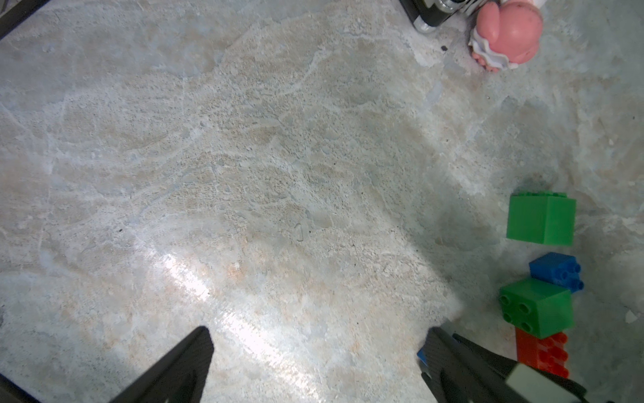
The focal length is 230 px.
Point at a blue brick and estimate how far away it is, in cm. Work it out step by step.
Pixel: (555, 269)
Endpoints: (553, 283), (564, 254)
Span in pixels = √((564 − 553)² + (283 − 254)²) = 31 px
Real span ≈ 3.0 cm
Depth = focal length × real span ÷ span in pixels = 230 × 3.0 ÷ 31 = 22.3 cm
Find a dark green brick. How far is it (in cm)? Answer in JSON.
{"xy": [535, 303], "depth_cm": 19.0}
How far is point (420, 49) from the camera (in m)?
0.190
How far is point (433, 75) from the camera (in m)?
0.194
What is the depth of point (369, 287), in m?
0.189
